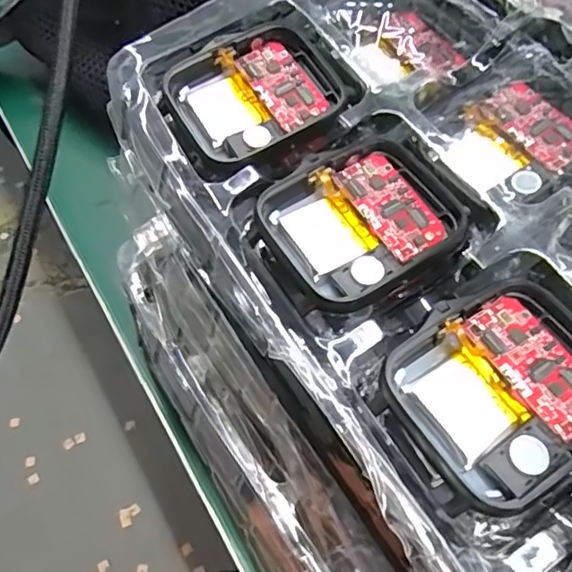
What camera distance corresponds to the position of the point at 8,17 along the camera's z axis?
322 millimetres

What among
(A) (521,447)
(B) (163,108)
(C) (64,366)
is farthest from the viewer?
(C) (64,366)

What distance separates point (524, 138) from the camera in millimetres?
154

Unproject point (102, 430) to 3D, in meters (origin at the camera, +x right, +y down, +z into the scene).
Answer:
(-0.311, 0.246, 0.952)

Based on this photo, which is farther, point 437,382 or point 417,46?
point 417,46

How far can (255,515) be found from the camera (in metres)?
0.167

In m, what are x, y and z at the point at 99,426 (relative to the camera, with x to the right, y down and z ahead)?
(-0.317, 0.239, 0.954)

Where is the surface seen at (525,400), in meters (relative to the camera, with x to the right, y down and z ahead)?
(0.048, 0.023, 0.112)

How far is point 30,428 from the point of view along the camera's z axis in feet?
3.162

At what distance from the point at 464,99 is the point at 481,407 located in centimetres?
9.0

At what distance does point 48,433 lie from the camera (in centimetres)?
95.3

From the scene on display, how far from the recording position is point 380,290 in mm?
125

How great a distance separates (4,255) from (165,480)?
0.565m

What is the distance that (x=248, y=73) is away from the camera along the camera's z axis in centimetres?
15.7

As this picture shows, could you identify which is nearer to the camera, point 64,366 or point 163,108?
point 163,108

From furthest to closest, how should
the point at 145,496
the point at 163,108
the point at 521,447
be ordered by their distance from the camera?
the point at 145,496, the point at 163,108, the point at 521,447

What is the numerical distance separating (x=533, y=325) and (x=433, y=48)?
0.293 feet

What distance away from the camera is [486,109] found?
6.23 inches

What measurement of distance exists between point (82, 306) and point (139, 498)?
371 millimetres

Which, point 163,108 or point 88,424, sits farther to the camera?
point 88,424

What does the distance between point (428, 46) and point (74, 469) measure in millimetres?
937

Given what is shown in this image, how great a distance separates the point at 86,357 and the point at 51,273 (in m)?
0.212

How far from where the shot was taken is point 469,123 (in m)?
0.158
